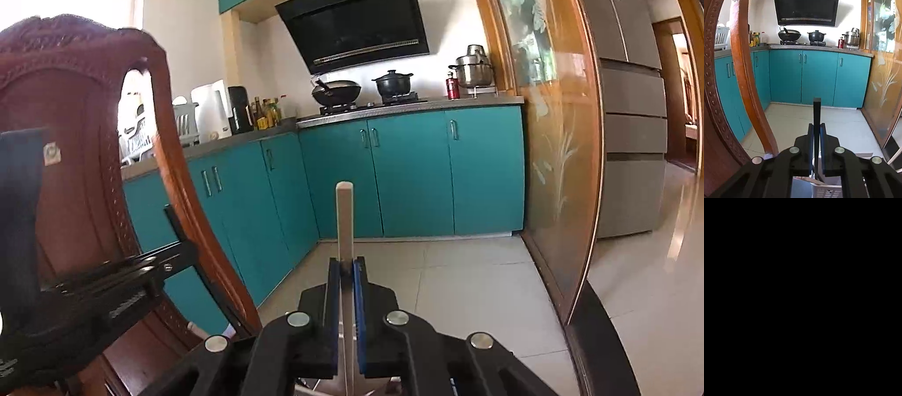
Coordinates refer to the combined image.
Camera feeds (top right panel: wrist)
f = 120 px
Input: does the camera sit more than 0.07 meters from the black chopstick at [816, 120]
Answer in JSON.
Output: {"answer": true}
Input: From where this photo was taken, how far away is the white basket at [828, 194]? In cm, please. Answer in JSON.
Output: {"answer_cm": 18.5}
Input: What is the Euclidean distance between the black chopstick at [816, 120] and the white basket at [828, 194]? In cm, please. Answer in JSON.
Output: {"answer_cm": 20.0}
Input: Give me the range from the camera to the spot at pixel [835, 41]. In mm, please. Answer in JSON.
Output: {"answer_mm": 1580}
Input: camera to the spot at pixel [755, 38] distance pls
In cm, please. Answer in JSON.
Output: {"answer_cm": 155.5}
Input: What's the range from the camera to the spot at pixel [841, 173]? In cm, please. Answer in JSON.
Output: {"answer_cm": 6.1}
